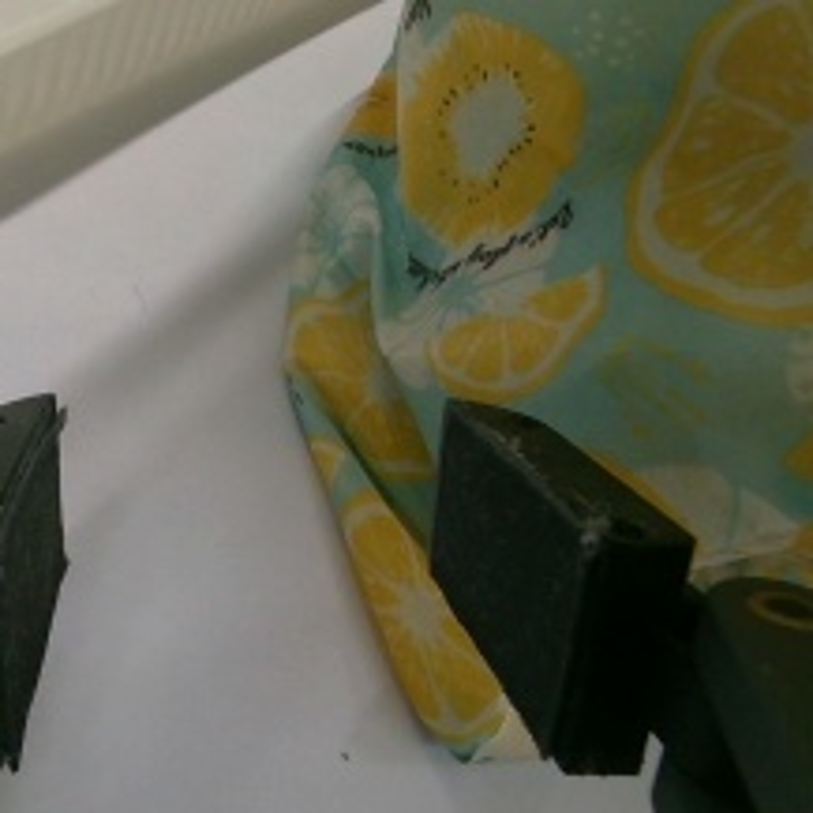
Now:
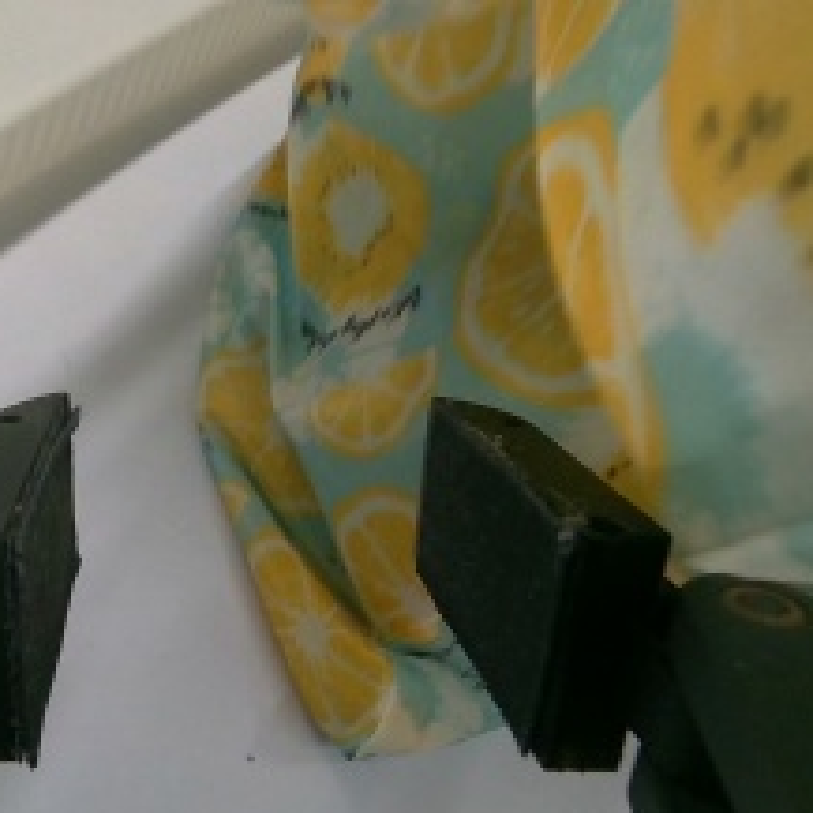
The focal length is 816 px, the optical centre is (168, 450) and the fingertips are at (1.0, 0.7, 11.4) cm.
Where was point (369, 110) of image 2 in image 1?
out of view
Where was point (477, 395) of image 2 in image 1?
[658, 316]
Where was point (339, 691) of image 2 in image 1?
[452, 681]
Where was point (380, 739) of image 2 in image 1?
[501, 741]
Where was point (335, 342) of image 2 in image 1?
[457, 275]
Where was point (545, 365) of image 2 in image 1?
[761, 276]
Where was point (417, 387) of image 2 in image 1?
[576, 314]
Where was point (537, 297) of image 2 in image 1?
[746, 198]
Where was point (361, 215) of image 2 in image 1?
[492, 129]
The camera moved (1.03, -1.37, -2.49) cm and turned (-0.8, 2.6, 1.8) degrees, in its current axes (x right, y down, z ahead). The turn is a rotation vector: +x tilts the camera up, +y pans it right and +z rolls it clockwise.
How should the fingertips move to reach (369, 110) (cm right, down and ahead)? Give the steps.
Same point in image 1: out of view, so can't triangulate
Depth: about 16.7 cm
Right of the camera = (x - centre x) * depth / focal length = (369 - 168) * 16.7 / 816 = 4.1 cm
Down from the camera = (y - centre y) * depth / focal length = (110 - 450) * 16.7 / 816 = -7.0 cm
From the fingertips = (right, down, depth) - fingertips = (4.1, -7.0, 16.7) - (1.0, 0.7, 11.4) = (3.1, -7.7, 5.3) cm
Between the fingers? no
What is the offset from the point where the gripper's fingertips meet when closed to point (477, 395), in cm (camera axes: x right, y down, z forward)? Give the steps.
Same point in image 1: (658, 316)
Lens distortion: small
Without the rotation = (658, 316) rotated by (0.8, -2.6, -1.8) degrees = (606, 293)
Shift in x = 606 - 477 = 129 px
Pixels from centre = 606 - 168 = 438 px
Depth = (focal length * move right - pixels from centre * move ahead) / shift = (816 * 1.03 - 438 * (-2.49)) / 129 = (840.48 - (-1090.62)) / 129 = 1931.1 / 129 = 15.0 cm
Right of the camera = (x - centre x) * depth / focal length = (477 - 168) * 15.0 / 816 = 5.7 cm
Down from the camera = (y - centre y) * depth / focal length = (395 - 450) * 15.0 / 816 = -1.0 cm
From the fingertips = (right, down, depth) - fingertips = (5.7, -1.0, 15.0) - (1.0, 0.7, 11.4) = (4.7, -1.7, 3.6) cm
Between the fingers? no
